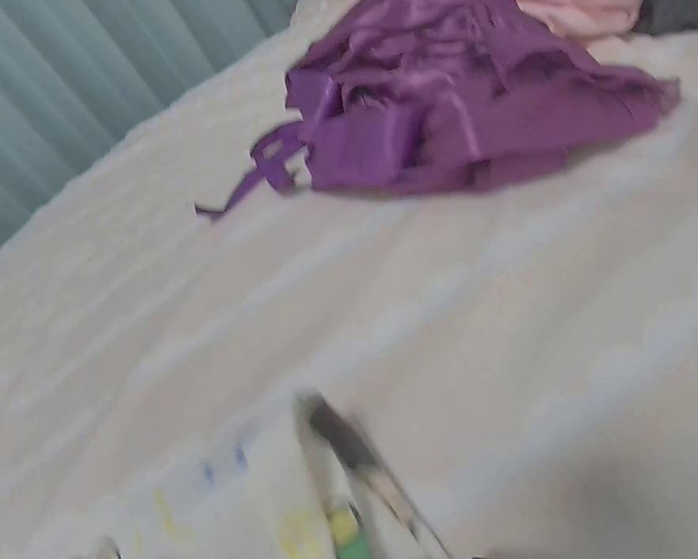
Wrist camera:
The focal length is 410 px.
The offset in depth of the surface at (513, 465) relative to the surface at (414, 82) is -11.7cm.
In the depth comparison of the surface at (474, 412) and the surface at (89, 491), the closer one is the surface at (474, 412).
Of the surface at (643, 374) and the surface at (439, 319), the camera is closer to the surface at (643, 374).
